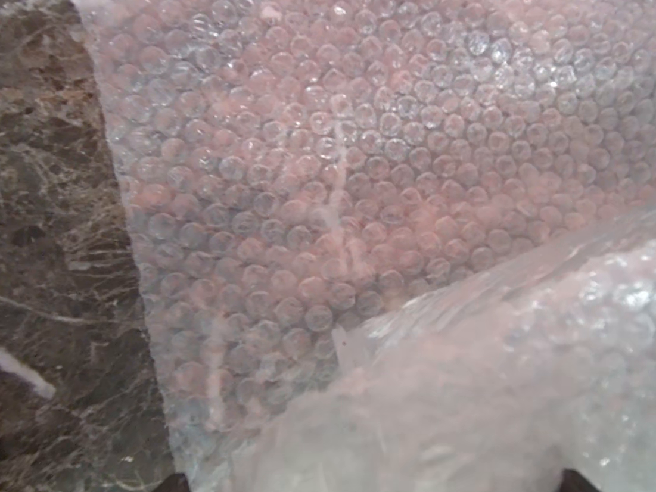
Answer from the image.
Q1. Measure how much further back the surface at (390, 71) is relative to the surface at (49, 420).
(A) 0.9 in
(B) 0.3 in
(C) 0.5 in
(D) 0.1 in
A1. (A)

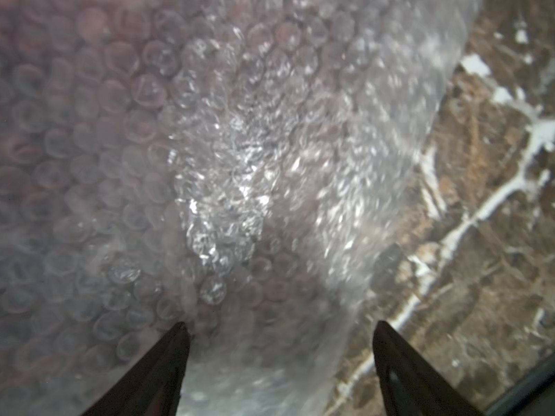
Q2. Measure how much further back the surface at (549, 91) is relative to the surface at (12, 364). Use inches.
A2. 0.9 in.

